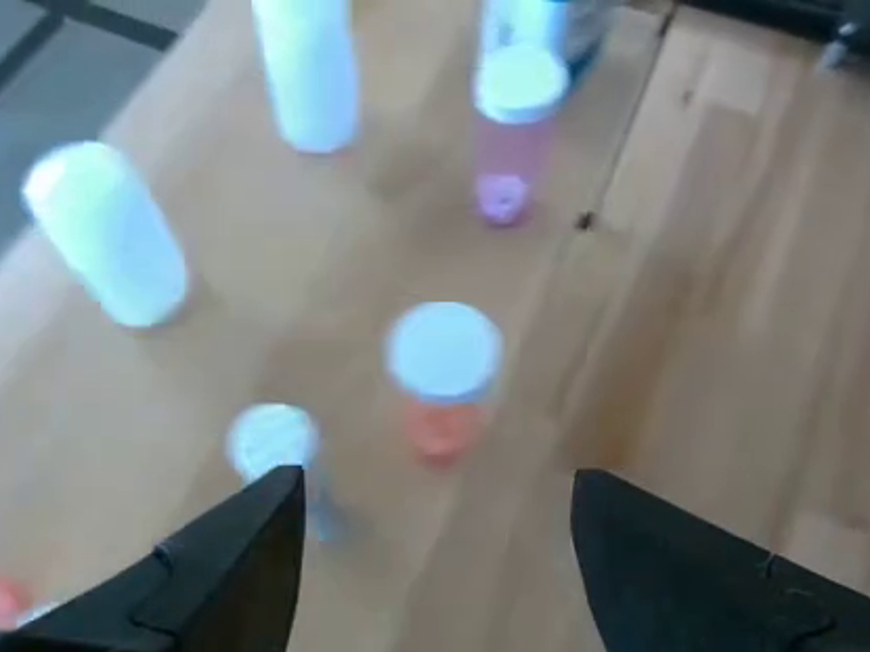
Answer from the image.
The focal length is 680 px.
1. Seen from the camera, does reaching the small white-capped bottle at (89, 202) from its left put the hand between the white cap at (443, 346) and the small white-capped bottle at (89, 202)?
no
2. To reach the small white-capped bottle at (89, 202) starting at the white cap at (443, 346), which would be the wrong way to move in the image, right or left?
right
